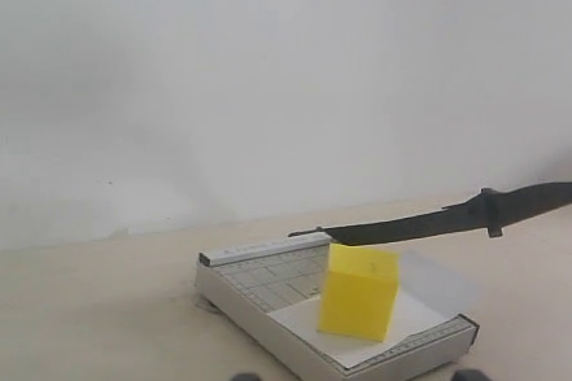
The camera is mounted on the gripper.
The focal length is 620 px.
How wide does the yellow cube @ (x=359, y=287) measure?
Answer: The breadth of the yellow cube @ (x=359, y=287) is about 6.1 centimeters.
